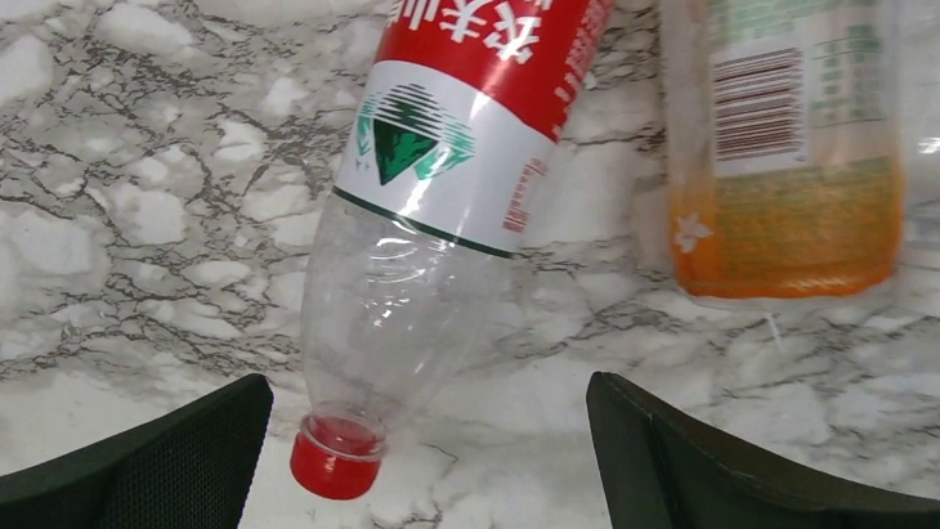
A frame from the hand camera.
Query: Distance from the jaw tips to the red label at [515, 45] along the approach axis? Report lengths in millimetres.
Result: 65 mm
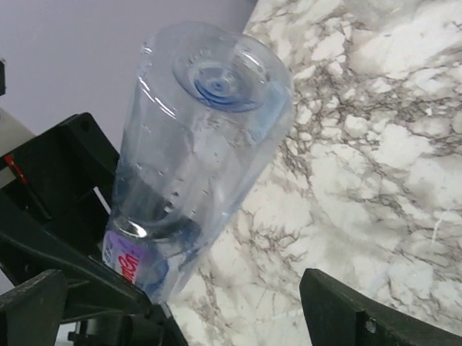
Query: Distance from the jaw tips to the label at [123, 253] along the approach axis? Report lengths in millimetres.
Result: 34 mm
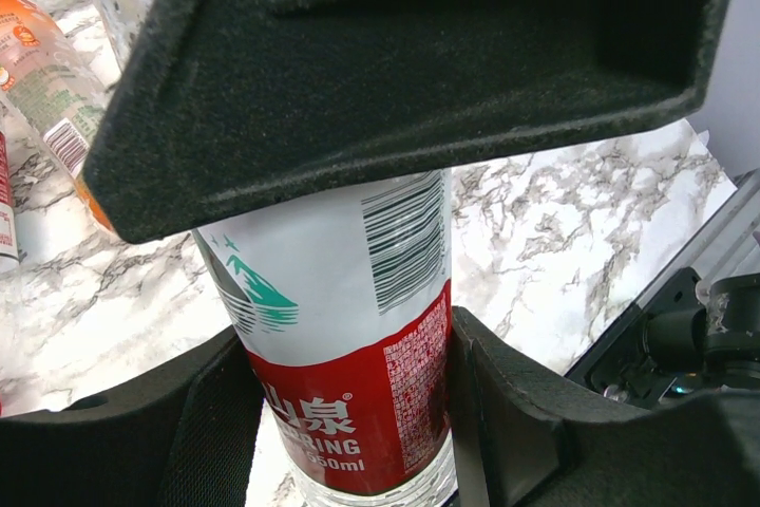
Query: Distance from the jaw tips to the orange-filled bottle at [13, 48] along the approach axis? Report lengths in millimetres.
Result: 218 mm
